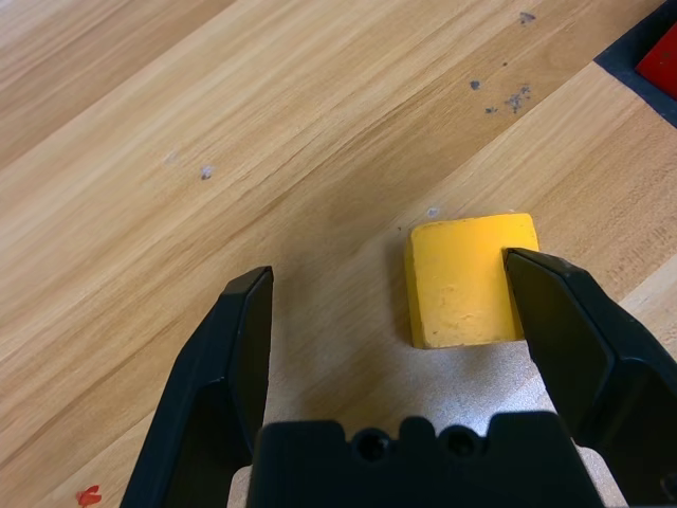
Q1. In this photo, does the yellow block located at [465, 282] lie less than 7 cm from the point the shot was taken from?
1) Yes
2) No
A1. 2) No

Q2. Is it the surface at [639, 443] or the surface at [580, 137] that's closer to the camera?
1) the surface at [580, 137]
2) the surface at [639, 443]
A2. 2) the surface at [639, 443]

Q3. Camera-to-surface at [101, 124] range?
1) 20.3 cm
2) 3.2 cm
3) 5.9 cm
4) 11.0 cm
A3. 1) 20.3 cm

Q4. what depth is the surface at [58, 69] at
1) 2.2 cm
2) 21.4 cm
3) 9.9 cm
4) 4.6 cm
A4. 2) 21.4 cm

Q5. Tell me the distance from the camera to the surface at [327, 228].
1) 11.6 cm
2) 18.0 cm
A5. 2) 18.0 cm

